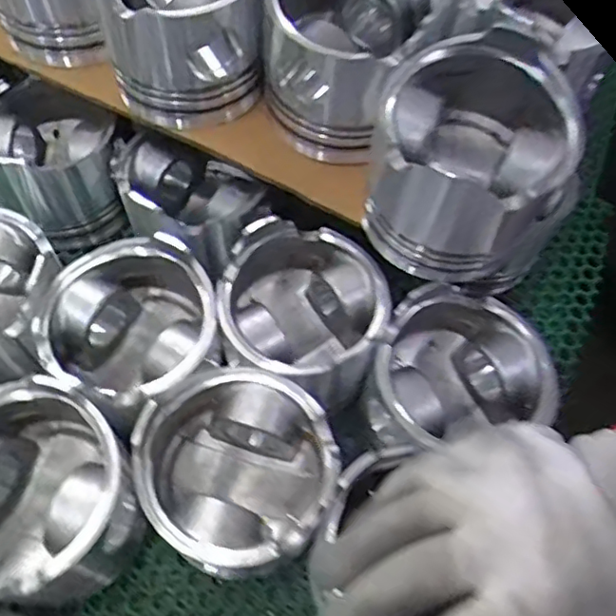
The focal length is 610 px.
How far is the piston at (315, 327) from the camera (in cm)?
34.9
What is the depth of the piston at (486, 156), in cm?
30.6
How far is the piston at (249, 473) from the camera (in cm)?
31.2
